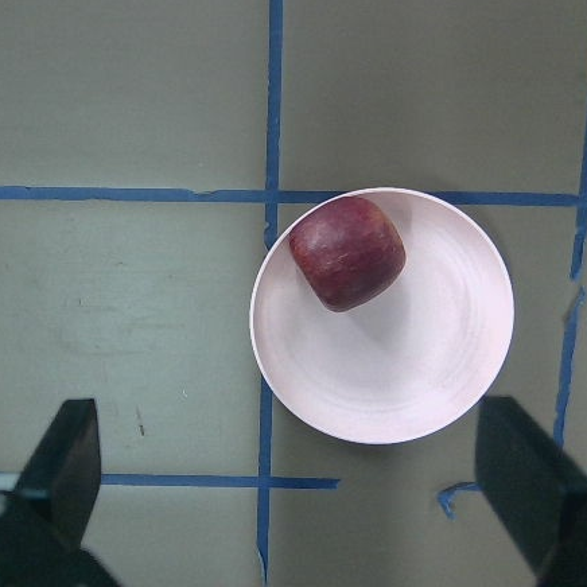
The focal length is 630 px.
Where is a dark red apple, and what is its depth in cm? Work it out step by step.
Pixel: (345, 247)
Edge pixels: (322, 206), (376, 295)
Span in the image = √((376 − 322)² + (295 − 206)²) = 104 px
Actual span ≈ 7.0 cm
Depth = focal length × actual span / span in the image = 630 × 7.0 / 104 = 42.4 cm
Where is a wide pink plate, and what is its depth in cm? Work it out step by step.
Pixel: (387, 370)
Edge pixels: (269, 383), (497, 251)
Span in the image = √((497 − 269)² + (383 − 251)²) = 263 px
Actual span ≈ 19.5 cm
Depth = focal length × actual span / span in the image = 630 × 19.5 / 263 = 46.7 cm
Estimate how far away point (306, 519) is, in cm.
53.0
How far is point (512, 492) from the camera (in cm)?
12.6
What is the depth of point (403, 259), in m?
0.425
